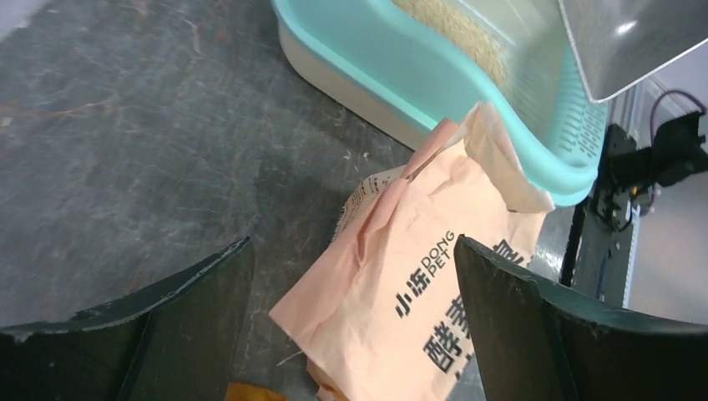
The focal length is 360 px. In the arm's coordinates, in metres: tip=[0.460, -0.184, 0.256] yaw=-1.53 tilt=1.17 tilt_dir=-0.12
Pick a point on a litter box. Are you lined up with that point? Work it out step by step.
Litter box: at (370, 54)
Where the gripper would land if lowered straight down: (320, 259)
Error right in the picture ≈ 0.065 m
Error up in the picture ≈ 0.203 m
Picture right, in the arm's axes = (cos(yaw), sin(yaw)) = (cos(-1.53), sin(-1.53)) = (0.041, -0.999)
Picture up, in the arm's axes = (-sin(yaw), cos(yaw)) = (0.999, 0.041)
Move = error right × picture right + error up × picture up = 0.065 × (0.041, -0.999) + 0.203 × (0.999, 0.041) = (0.205, -0.057) m
Target = tip + move = (0.460, -0.184) + (0.205, -0.057) = (0.665, -0.241) m
Distance to move = √(0.205² + (-0.057)²) = 0.213 m
Lined up (within 0.02 m)? 0.213 ≥ 0.02, so no
